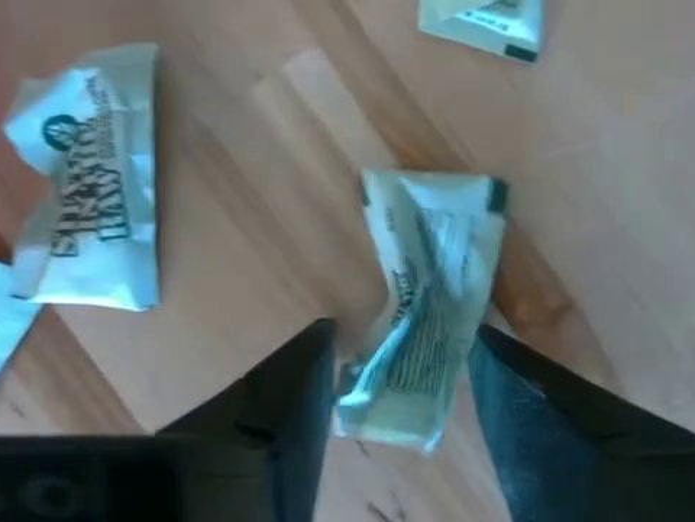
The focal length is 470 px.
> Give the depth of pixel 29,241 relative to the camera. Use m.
0.112 m from the camera.
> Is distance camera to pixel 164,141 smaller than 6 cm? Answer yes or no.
No.
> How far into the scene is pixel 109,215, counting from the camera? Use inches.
4.2 in from the camera.
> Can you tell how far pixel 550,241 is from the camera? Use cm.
Pixel 550,241 sits about 10.4 cm away.
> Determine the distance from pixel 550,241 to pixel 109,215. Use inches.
Around 3.9 in, point to point.
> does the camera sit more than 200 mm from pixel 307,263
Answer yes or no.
No.
